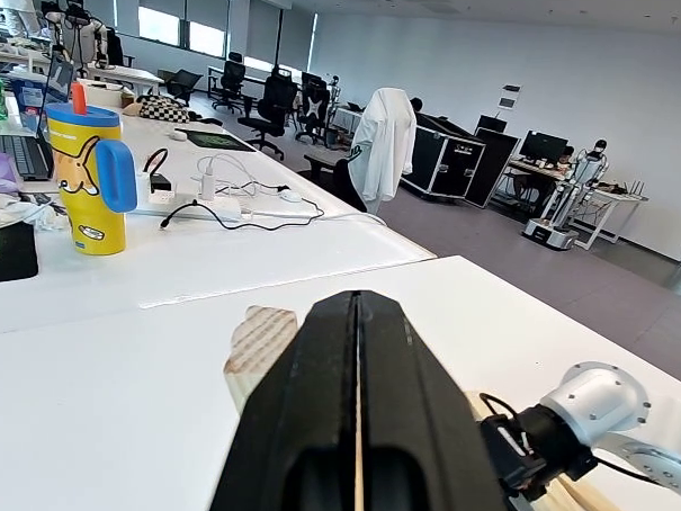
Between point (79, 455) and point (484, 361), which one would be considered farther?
point (484, 361)

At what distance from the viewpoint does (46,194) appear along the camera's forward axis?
2.321 feet

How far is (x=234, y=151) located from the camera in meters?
1.402

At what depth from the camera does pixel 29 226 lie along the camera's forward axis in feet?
1.925

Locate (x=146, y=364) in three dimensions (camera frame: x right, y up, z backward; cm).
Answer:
(-21.5, -12.1, -38.0)

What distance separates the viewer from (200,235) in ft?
2.265

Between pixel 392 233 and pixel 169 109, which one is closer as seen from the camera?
pixel 392 233

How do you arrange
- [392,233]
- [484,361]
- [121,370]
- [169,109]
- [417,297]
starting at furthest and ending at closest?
[169,109] → [392,233] → [417,297] → [484,361] → [121,370]

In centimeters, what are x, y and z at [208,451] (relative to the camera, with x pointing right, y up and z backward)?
(-11.9, -17.8, -30.3)

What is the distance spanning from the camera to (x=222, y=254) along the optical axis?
641 millimetres

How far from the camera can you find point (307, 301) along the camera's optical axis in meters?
0.557

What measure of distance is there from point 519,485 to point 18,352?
1.587ft

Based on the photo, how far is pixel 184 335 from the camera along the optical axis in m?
0.431

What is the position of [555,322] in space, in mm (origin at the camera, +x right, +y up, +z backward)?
(441, -138, -677)

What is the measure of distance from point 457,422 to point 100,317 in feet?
1.618

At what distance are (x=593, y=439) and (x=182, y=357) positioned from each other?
1.343ft

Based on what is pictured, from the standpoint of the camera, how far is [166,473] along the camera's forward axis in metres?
0.280

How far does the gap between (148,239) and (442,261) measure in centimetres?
63.8

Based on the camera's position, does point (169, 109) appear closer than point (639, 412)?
No

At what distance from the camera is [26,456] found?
0.269 m

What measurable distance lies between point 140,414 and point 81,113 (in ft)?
1.309

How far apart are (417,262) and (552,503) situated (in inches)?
21.29

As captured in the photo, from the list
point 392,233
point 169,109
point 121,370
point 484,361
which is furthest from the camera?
point 169,109
